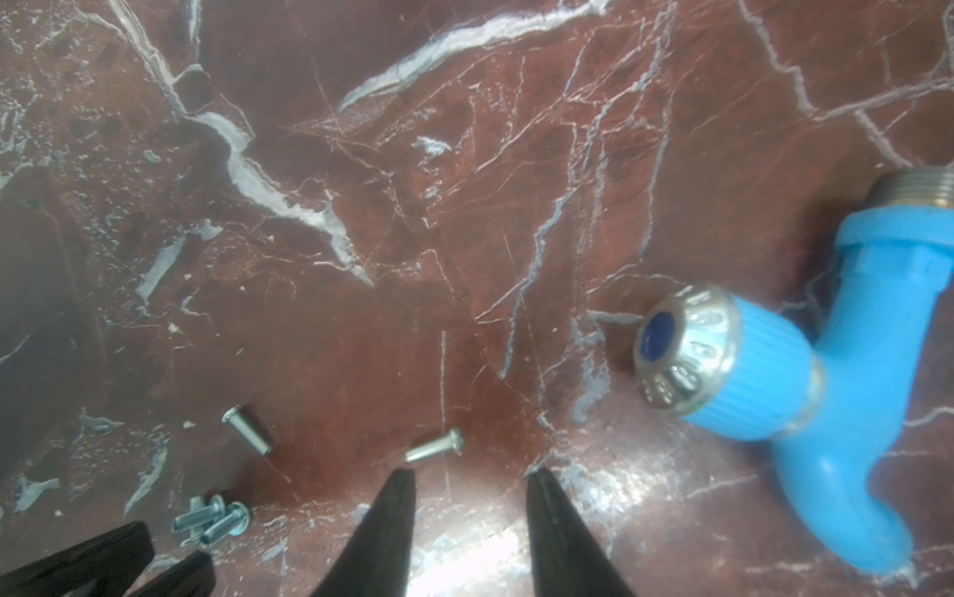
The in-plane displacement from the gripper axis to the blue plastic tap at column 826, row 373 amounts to 97 millimetres right and 29 millimetres up.
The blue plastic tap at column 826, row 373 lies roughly 101 millimetres from the fingertips.
